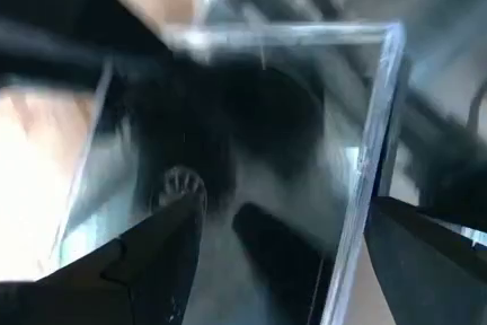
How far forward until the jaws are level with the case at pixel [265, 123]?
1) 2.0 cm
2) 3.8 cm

2) 3.8 cm

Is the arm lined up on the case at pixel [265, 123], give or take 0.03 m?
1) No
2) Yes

2) Yes

